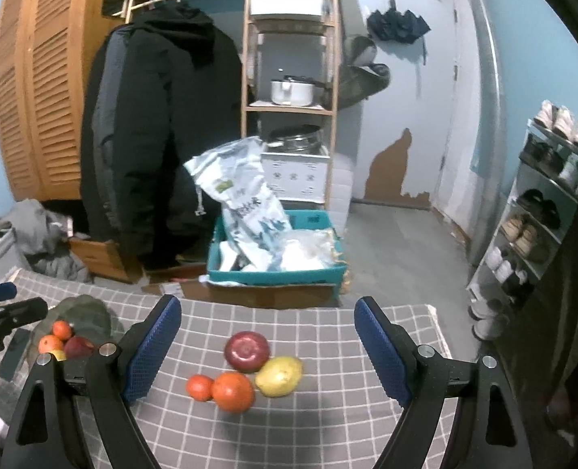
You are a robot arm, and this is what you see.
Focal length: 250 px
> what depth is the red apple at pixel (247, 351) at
13.6 inches.
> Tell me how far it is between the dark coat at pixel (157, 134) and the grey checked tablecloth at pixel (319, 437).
28.6 inches.
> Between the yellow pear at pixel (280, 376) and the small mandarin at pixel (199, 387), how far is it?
4.8 inches.
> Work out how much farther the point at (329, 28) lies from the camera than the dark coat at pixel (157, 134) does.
3.9 inches.
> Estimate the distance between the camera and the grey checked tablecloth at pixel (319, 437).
11.0 inches.
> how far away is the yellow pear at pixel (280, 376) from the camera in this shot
12.5 inches.
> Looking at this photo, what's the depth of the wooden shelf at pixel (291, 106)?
28.6 inches.
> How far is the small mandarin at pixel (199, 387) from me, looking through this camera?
11.7 inches.
